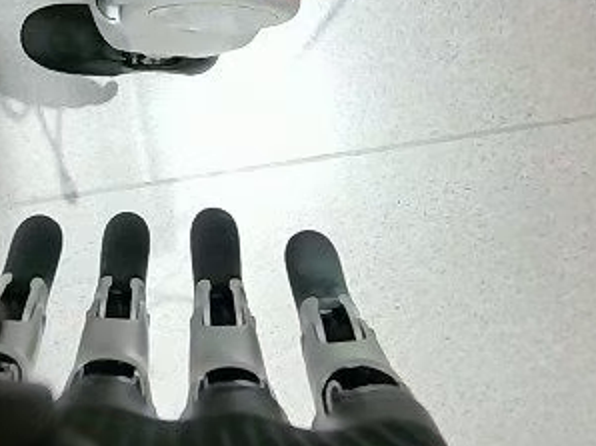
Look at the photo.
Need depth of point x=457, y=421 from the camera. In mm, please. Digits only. 631
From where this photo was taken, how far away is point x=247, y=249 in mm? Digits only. 559
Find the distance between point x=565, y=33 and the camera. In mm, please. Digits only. 582
